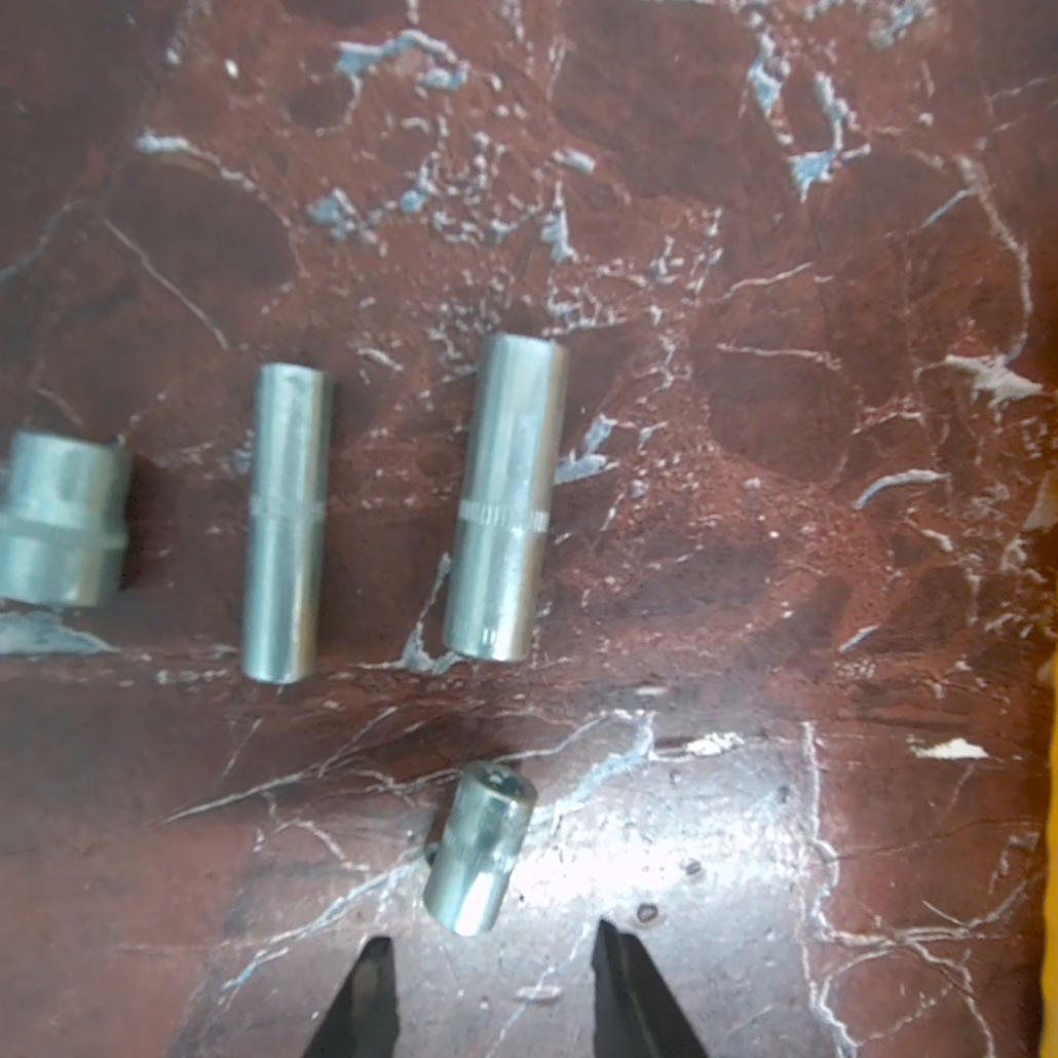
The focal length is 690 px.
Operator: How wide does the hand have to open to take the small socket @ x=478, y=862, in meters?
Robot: approx. 0.013 m
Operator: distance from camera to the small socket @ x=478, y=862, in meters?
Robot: approx. 0.117 m
